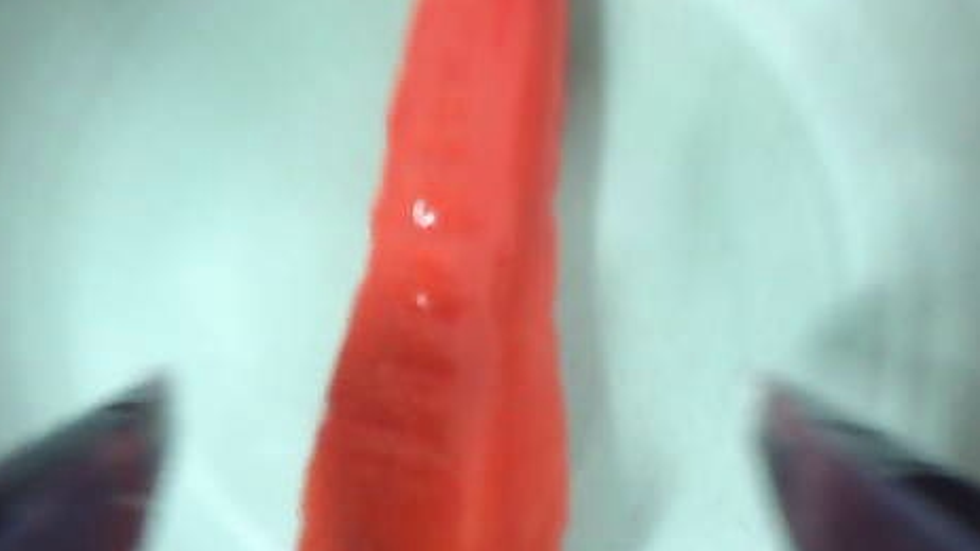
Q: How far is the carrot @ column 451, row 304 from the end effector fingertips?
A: I'd put it at 1.3 centimetres.
